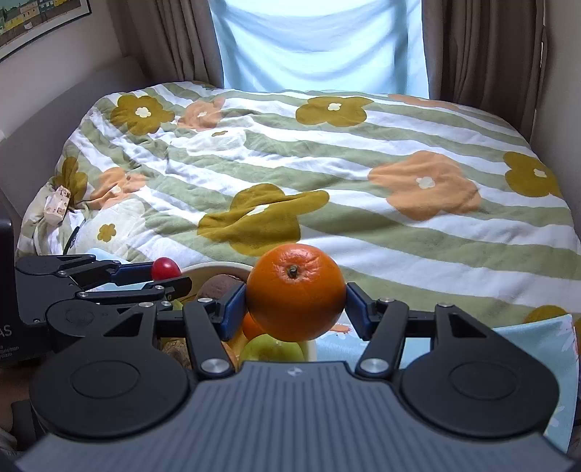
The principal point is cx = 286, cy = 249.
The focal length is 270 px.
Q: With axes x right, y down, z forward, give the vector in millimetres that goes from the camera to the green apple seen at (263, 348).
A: (-20, 85, 168)
